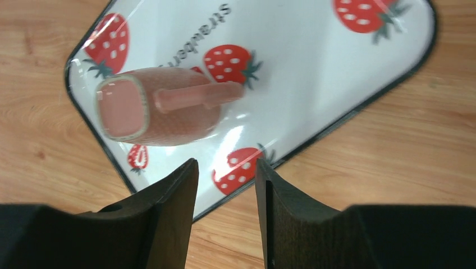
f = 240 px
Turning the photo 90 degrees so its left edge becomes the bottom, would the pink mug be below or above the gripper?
below
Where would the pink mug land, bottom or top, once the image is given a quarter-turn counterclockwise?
bottom
